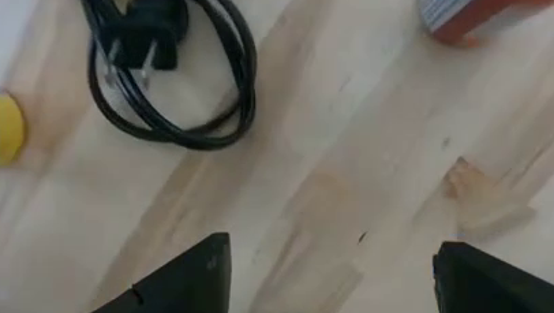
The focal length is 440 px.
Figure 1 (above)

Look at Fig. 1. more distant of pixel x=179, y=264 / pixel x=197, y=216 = pixel x=197, y=216
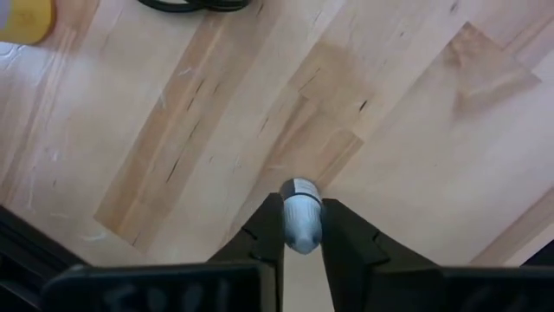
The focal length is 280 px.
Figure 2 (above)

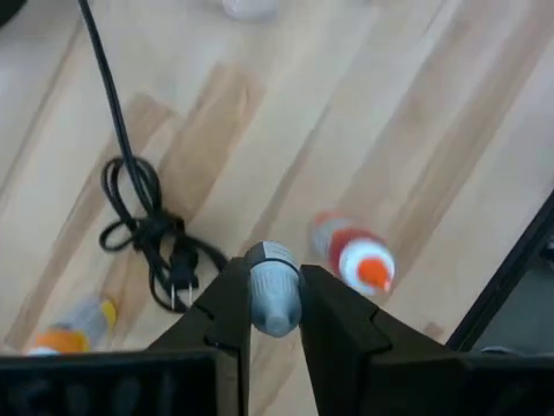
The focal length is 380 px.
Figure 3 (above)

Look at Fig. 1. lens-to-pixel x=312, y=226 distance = 19.3 centimetres
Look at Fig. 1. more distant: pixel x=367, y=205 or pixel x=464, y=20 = pixel x=367, y=205
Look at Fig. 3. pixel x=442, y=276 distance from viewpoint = 32.7 centimetres
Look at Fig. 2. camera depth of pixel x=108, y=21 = 13.2 centimetres
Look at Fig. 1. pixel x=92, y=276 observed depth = 20.3 centimetres
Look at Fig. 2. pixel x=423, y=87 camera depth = 12.8 centimetres
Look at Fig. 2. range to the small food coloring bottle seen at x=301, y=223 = 9.3 centimetres
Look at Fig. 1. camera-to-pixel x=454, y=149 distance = 18.4 centimetres
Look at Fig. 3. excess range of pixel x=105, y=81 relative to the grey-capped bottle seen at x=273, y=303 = 17.4 centimetres
